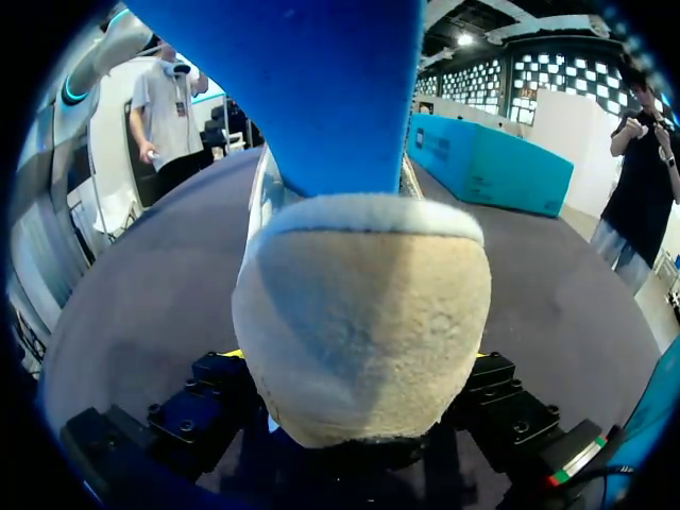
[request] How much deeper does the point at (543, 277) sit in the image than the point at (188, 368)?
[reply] Around 0.085 metres
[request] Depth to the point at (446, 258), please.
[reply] Around 0.051 metres
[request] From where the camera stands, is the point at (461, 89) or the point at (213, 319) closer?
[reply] The point at (213, 319)
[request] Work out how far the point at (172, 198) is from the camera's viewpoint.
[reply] Around 0.362 metres
